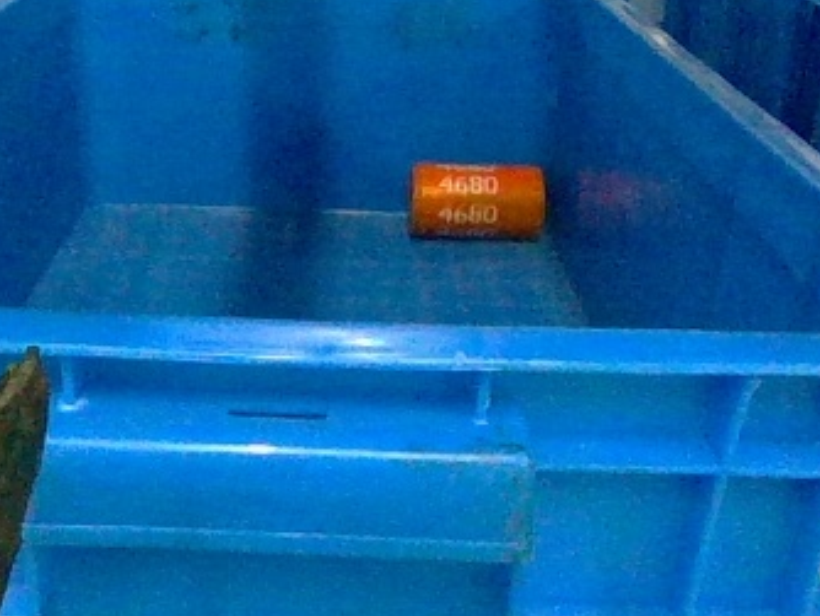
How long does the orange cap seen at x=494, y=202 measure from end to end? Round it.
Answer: roughly 0.08 m
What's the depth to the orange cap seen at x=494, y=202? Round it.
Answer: roughly 0.58 m
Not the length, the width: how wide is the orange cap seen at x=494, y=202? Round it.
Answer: roughly 0.04 m
